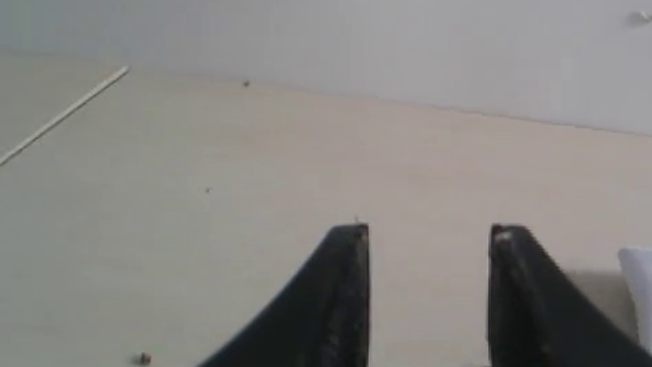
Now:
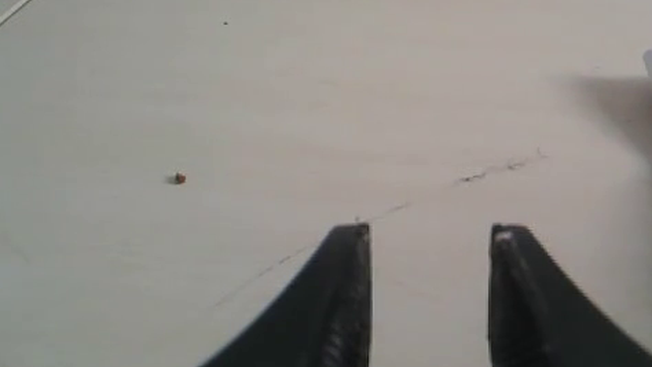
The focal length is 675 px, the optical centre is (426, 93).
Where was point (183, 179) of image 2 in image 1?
[148, 359]
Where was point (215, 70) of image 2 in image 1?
[190, 240]
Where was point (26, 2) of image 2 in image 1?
[9, 154]
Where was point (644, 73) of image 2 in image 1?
[618, 270]
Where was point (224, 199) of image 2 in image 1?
out of view
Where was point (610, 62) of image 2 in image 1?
[584, 254]
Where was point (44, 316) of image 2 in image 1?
out of view
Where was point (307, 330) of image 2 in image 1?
on the gripper
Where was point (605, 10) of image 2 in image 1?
[580, 197]
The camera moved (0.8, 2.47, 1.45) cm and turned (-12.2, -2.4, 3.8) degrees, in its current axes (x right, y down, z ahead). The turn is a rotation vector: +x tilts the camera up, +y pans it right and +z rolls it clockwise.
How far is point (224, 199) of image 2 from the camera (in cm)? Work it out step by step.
In image 1: out of view, so can't triangulate
Estimated depth ~ 36.6 cm
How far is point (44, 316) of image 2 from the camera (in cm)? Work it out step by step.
In image 1: out of view, so can't triangulate
Estimated depth ~ 30.5 cm
